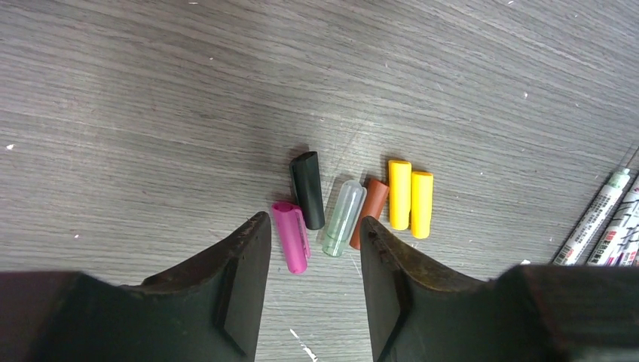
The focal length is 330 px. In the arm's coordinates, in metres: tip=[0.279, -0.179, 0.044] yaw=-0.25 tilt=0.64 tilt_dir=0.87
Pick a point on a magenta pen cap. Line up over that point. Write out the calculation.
Magenta pen cap: at (287, 211)
Where the gripper would land: (301, 205)
Error right in the picture ≈ -0.008 m
Error up in the picture ≈ -0.002 m
Picture right, in the arm's axes = (cos(yaw), sin(yaw)) = (cos(-0.25), sin(-0.25)) = (0.969, -0.247)
Picture up, in the arm's axes = (-sin(yaw), cos(yaw)) = (0.247, 0.969)
Move = error right × picture right + error up × picture up = -0.008 × (0.969, -0.247) + (-0.002) × (0.247, 0.969) = (-0.008, 0.000) m
Goal = tip + move = (0.279, -0.179) + (-0.008, 0.000) = (0.271, -0.179) m
Distance to move = √((-0.008)² + 0.000²) = 0.008 m
Already lined up (within 0.02 m)? 0.008 < 0.02, so yes
